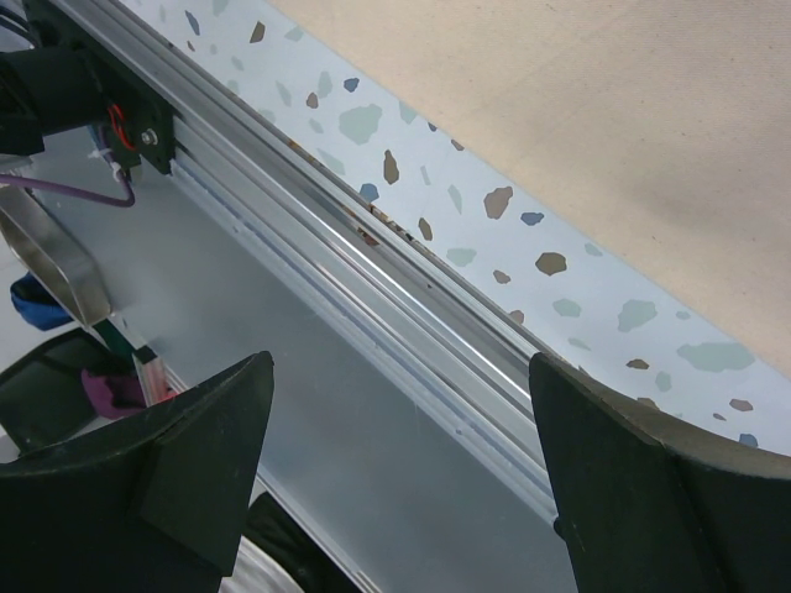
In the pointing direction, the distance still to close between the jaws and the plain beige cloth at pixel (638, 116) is 8.3 cm.
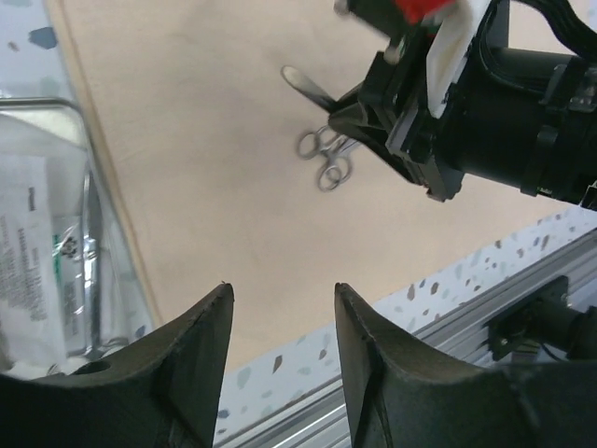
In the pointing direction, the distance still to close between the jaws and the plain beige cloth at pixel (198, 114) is 15.1 cm.
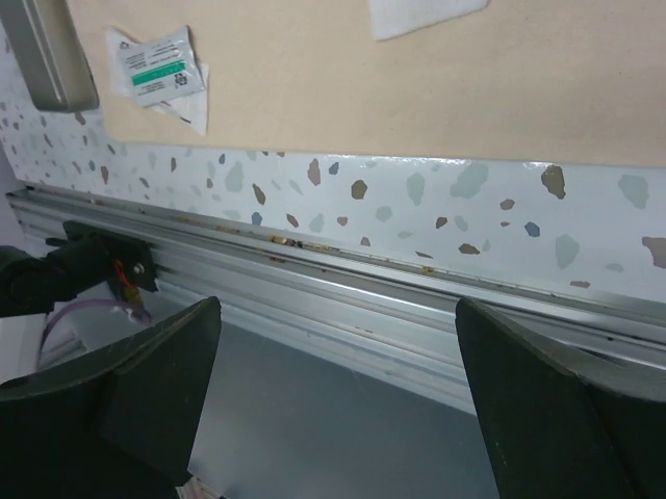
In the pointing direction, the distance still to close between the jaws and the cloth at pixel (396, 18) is 16.5 cm.
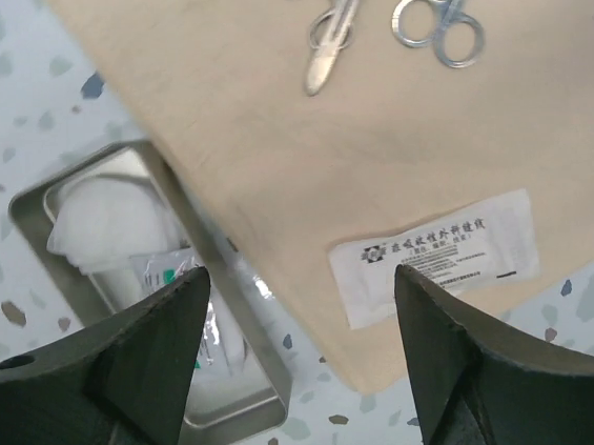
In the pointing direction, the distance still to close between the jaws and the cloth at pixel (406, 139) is 11.0 cm.
